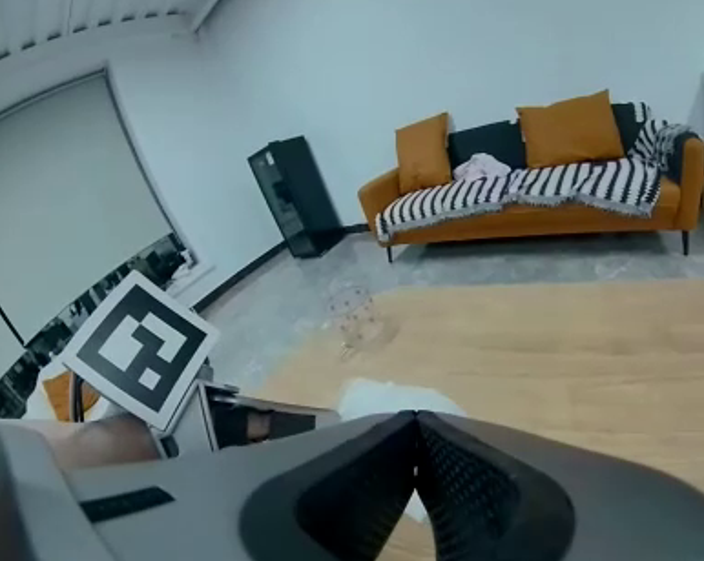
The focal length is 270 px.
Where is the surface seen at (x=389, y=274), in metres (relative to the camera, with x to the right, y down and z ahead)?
(0.227, -0.039, 1.692)

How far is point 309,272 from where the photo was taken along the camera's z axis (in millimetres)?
2315

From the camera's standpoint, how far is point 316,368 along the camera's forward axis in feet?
1.66

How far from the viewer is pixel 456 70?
1341mm

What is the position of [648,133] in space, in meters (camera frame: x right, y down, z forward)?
(1.382, -0.743, 0.748)

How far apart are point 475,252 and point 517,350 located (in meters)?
1.26

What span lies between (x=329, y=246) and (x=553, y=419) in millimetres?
2435

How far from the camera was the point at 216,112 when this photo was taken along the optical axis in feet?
8.38

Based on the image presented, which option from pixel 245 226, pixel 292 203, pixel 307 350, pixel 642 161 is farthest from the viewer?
pixel 245 226

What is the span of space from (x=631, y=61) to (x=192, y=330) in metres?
1.97

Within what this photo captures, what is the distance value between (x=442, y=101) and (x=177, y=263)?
2673 mm

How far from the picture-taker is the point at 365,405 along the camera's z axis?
228 mm

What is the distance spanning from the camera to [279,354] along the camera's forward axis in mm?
1464

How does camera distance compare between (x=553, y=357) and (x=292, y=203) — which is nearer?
(x=553, y=357)

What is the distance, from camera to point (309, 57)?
6.033 ft

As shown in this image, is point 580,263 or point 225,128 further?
point 225,128

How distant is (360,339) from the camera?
49.6cm

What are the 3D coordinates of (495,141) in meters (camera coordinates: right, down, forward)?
(0.820, -0.851, 1.385)

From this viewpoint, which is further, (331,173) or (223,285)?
(223,285)

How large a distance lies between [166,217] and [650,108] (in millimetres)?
3798

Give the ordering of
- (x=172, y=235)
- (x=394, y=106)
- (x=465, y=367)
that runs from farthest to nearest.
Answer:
(x=172, y=235)
(x=394, y=106)
(x=465, y=367)

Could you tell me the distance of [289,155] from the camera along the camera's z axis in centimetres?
221.4

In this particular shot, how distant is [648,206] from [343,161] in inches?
82.49
